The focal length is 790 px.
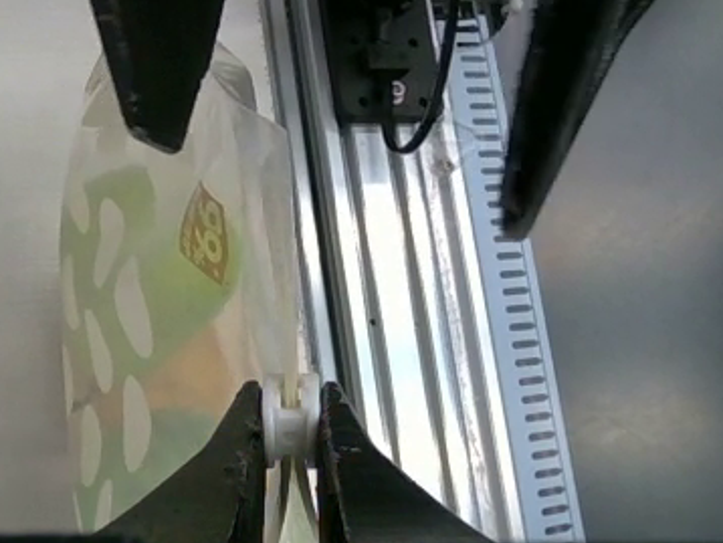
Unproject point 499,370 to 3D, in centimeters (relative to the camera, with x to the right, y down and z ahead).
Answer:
(8.3, 6.0, 48.1)

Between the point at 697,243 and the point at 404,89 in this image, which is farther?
the point at 697,243

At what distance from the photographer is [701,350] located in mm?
541

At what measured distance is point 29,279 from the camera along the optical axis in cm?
39.5

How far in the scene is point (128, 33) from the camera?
0.104 m

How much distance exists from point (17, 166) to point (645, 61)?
17.09 inches

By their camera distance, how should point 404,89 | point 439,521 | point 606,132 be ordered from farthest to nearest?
1. point 606,132
2. point 404,89
3. point 439,521

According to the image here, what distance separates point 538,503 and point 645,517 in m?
0.076

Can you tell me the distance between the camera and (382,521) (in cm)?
8.4

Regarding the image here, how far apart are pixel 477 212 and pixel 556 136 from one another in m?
0.411

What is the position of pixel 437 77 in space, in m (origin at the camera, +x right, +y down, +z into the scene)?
(0.045, -0.118, 0.492)

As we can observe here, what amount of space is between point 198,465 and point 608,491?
437 mm

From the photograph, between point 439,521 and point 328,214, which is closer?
point 439,521

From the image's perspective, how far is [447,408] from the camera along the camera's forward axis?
1.517 feet

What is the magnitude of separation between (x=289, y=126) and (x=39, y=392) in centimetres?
20.9

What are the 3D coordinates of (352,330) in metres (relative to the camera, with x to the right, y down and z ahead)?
(-0.006, 0.034, 0.454)

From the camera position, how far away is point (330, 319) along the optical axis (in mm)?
451

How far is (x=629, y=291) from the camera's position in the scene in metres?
0.531

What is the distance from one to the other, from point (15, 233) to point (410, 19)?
0.899ft

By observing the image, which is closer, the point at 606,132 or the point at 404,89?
the point at 404,89

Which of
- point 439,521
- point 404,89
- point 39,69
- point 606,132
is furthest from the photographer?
point 606,132

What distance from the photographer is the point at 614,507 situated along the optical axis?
48.7 cm

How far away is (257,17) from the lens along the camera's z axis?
483 millimetres
